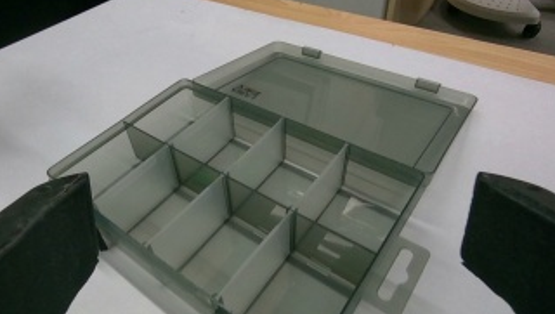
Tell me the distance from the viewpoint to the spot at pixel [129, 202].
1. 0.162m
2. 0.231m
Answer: 2.
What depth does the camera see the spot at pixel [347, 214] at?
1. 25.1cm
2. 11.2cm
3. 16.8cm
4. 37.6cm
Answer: 1.
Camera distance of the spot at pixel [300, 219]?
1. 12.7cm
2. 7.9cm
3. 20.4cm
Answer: 3.
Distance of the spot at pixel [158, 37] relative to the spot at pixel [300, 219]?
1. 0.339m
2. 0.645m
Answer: 1.
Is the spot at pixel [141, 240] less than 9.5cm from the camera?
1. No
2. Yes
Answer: 1.
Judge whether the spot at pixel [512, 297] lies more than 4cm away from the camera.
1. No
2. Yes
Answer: 2.
